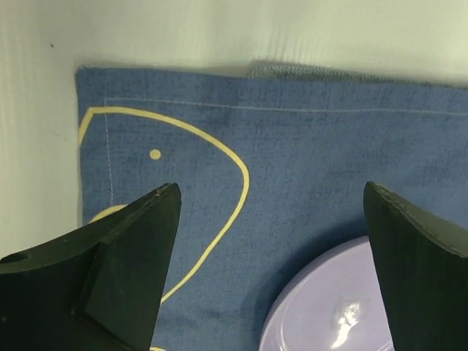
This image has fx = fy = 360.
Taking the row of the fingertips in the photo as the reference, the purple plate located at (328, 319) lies below it.
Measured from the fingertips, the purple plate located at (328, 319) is 23.7 cm away.
